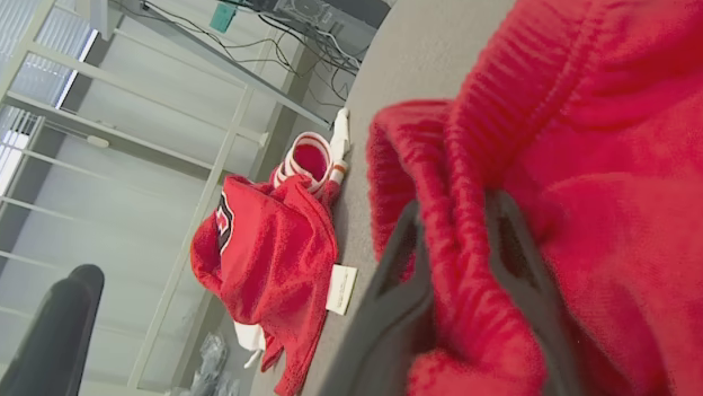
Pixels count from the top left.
Camera distance of the point at (176, 392)?
Options: 1067 centimeters | 238 centimeters | 2261 centimeters | 503 centimeters
=> 238 centimeters
Camera distance of the point at (186, 34)?
Options: 67 centimeters | 107 centimeters | 171 centimeters
=> 171 centimeters
Camera distance of the point at (292, 16)?
Options: 16 centimeters | 34 centimeters | 74 centimeters | 160 centimeters
=> 160 centimeters
Camera distance of the point at (204, 395)?
Options: 364 centimeters | 223 centimeters
=> 223 centimeters
Camera distance of the point at (139, 314)?
Options: 68 centimeters | 36 centimeters | 129 centimeters | 247 centimeters
=> 247 centimeters
Camera distance of the point at (296, 287)?
Options: 13 centimeters | 53 centimeters | 21 centimeters | 33 centimeters
=> 33 centimeters
